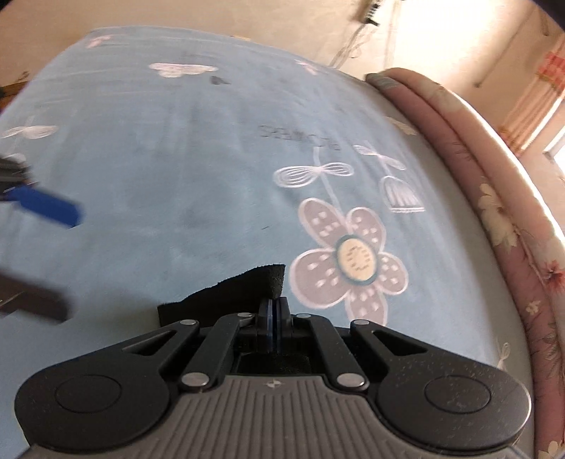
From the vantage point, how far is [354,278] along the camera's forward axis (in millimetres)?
277

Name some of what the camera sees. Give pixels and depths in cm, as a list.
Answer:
- black garment [247,286]: 14.1 cm

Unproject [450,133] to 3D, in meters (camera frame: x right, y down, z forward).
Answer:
(0.527, -0.327, 0.608)

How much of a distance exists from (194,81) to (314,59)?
1123 millimetres

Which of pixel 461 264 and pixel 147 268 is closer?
pixel 147 268

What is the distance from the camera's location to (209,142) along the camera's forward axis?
31.0 centimetres

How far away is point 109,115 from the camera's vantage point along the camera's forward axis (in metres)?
0.280

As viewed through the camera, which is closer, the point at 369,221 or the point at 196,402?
the point at 196,402

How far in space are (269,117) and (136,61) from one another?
0.315 metres

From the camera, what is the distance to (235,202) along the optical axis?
274 mm

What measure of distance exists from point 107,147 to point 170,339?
0.934 ft

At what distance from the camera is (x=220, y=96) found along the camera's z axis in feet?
1.256

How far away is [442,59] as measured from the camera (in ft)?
3.809

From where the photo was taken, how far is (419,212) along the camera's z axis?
0.406 m

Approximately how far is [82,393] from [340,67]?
1.636m

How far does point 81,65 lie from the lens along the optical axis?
33.1cm

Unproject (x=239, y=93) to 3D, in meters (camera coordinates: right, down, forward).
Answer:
(-0.062, -0.262, 0.407)

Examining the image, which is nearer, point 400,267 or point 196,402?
point 196,402
